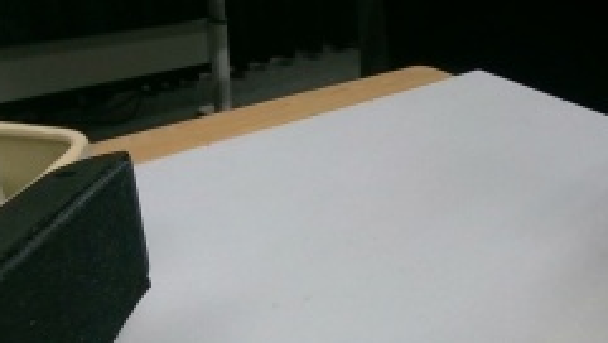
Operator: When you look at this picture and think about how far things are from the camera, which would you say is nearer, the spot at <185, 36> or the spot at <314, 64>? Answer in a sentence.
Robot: Of the spot at <314, 64> and the spot at <185, 36>, the one nearer the lens is the spot at <185, 36>.
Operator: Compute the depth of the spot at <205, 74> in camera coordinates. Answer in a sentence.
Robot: Looking through the camera, the spot at <205, 74> is about 258 cm away.
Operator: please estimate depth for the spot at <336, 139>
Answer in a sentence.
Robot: The camera sees the spot at <336, 139> at a depth of 53 cm.
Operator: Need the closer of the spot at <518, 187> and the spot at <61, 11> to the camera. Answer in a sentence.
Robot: Between the spot at <61, 11> and the spot at <518, 187>, the nearer to the camera turns out to be the spot at <518, 187>.
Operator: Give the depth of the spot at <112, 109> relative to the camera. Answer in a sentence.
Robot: The depth of the spot at <112, 109> is 226 cm.
